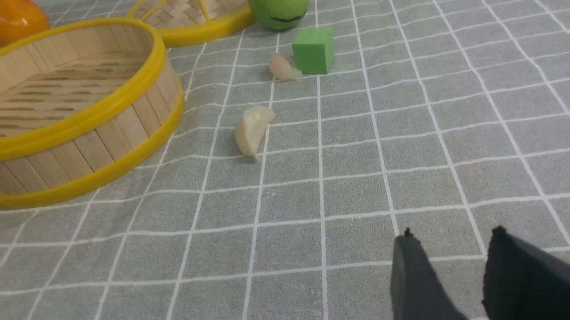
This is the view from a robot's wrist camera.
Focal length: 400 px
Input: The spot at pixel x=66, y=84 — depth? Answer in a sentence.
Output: Seen from the camera, the spot at pixel x=66, y=84 lies at a depth of 43.6 centimetres.
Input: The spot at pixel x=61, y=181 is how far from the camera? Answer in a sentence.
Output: From where the picture was taken, the spot at pixel x=61, y=181 is about 34.1 centimetres away.
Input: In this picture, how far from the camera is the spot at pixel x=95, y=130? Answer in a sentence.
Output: The distance from the camera to the spot at pixel x=95, y=130 is 33.0 centimetres.
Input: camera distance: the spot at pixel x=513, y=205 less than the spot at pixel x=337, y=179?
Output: yes
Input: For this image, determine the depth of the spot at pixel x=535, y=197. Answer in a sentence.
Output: The spot at pixel x=535, y=197 is at a depth of 27.1 centimetres.
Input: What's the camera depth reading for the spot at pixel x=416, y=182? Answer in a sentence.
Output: The z-distance from the camera to the spot at pixel x=416, y=182 is 29.9 centimetres.
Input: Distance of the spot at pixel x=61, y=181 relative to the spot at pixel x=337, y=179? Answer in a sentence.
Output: Measured point to point, the spot at pixel x=337, y=179 and the spot at pixel x=61, y=181 are 23.0 centimetres apart.
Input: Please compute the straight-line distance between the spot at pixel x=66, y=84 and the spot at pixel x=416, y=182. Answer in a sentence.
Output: A string stretched from the spot at pixel x=66, y=84 to the spot at pixel x=416, y=182 would measure 37.5 centimetres.
